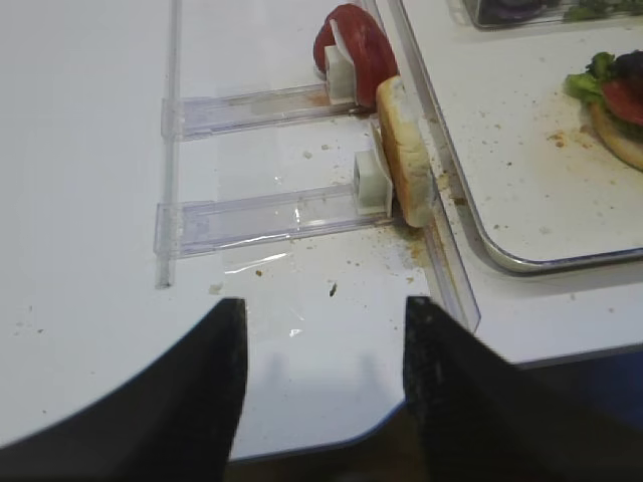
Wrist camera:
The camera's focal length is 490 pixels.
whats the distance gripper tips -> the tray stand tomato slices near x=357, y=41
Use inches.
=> 10.5in
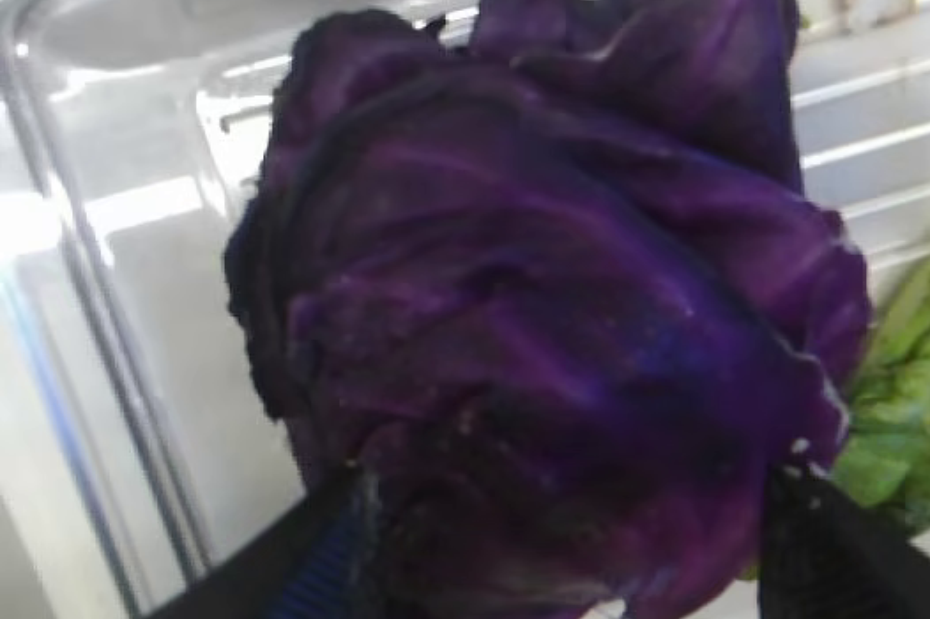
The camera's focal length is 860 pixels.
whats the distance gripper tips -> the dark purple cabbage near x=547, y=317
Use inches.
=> 1.2in
